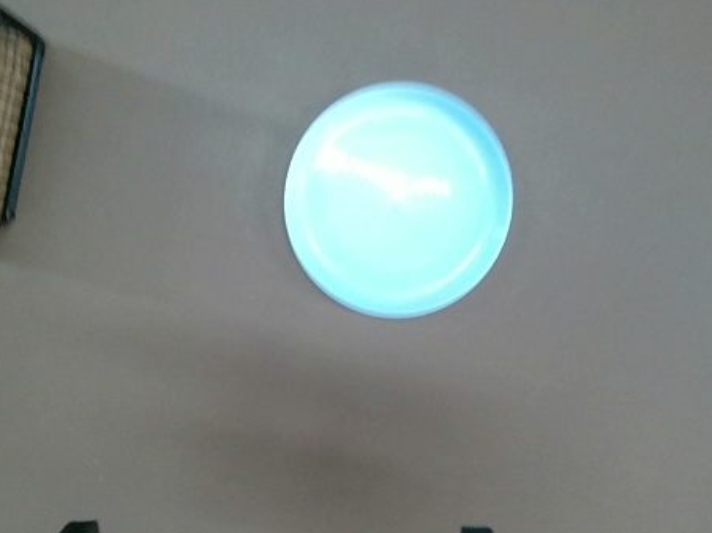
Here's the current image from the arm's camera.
Question: What's the actual width across the light blue plate?
Answer: Approx. 185 millimetres

Question: Let me know the depth of the light blue plate.
Answer: Approx. 509 millimetres

